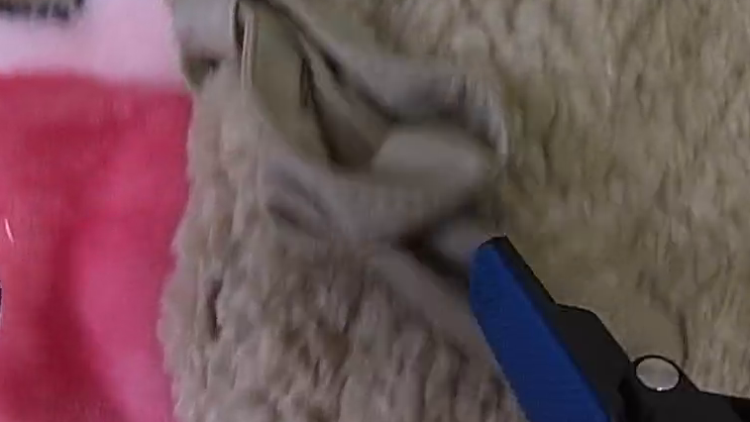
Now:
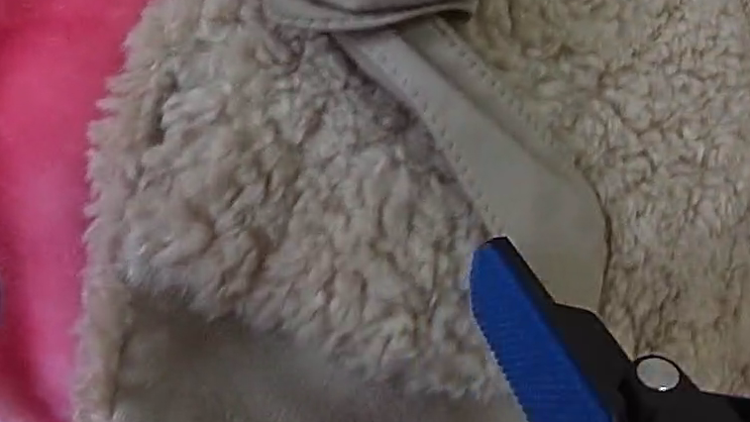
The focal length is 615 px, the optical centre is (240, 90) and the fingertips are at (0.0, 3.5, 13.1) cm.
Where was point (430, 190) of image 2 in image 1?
[471, 359]
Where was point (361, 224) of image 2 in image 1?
[405, 402]
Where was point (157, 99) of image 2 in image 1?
[208, 299]
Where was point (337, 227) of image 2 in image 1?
[383, 404]
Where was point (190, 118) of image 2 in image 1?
[240, 316]
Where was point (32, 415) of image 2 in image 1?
out of view
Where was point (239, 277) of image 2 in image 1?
out of view
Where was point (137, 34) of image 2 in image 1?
[181, 235]
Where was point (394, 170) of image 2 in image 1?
[433, 348]
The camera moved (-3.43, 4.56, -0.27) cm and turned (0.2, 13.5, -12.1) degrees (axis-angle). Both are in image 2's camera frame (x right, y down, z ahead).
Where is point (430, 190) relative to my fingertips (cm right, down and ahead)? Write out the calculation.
Same point in image 1: (471, 359)
Lens distortion: too large to triangulate
Depth by eye ~ 14.1 cm
Right of the camera ~ 4.6 cm
Down from the camera ~ 2.4 cm
Offset = (right, down, depth) - fingertips = (4.6, 2.4, 14.1) - (0.0, 3.5, 13.1) = (4.6, -1.1, 1.0) cm
Would the fingertips close on that exact spot? maybe
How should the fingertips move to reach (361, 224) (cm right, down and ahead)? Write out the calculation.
Same point in image 1: (405, 402)
Lens distortion: too large to triangulate
Depth by eye ~ 13.9 cm
Right of the camera = (x - centre x) * depth / focal length = (361 - 240) * 13.9 / 615 = 2.7 cm
Down from the camera = (y - centre y) * depth / focal length = (224 - 90) * 13.9 / 615 = 3.0 cm
Offset = (right, down, depth) - fingertips = (2.7, 3.0, 13.9) - (0.0, 3.5, 13.1) = (2.7, -0.5, 0.8) cm
Would the fingertips close on that exact spot? maybe
